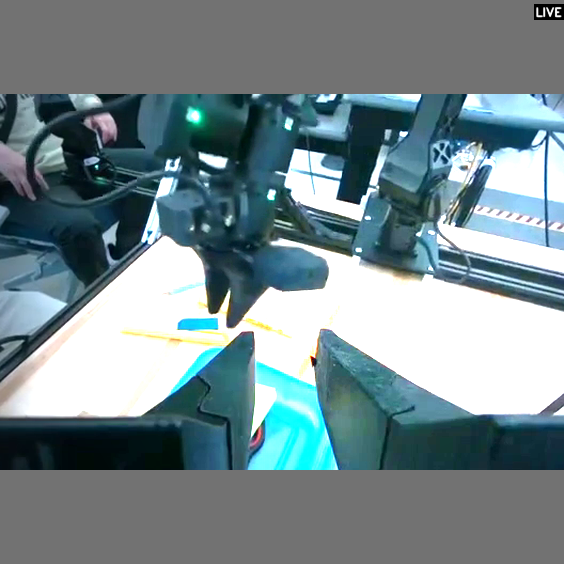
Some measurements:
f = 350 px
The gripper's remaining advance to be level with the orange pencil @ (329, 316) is thirty-three centimetres.
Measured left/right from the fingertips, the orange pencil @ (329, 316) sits nine centimetres to the right.
